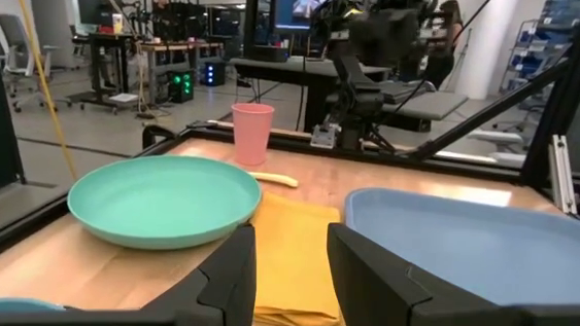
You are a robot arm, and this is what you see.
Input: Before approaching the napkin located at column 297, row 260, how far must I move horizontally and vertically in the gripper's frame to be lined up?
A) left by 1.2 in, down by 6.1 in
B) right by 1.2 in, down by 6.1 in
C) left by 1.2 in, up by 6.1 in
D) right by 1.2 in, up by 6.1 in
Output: B
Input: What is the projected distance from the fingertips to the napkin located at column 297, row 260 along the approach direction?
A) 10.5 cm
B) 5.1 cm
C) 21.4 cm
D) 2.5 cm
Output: C
